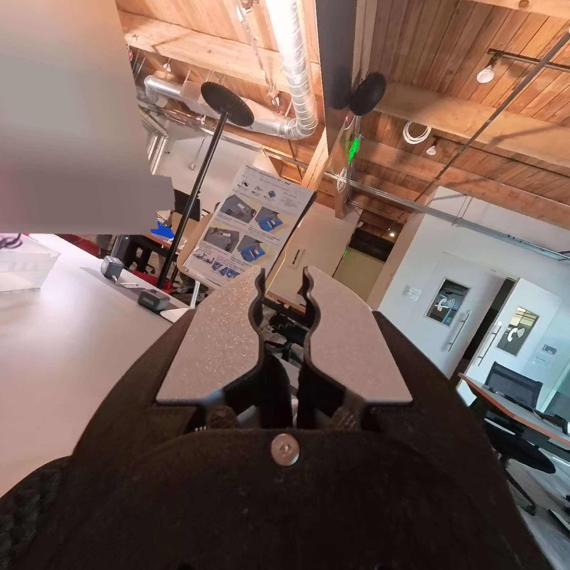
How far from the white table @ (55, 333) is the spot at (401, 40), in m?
3.51 m

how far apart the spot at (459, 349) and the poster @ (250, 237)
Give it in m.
5.05 m

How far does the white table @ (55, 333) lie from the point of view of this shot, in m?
0.48 m

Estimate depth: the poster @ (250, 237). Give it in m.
0.80 m

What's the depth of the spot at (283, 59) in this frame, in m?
2.12 m

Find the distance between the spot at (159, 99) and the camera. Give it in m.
4.64 m

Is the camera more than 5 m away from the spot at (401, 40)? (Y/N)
N

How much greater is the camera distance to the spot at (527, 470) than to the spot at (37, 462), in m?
2.48 m

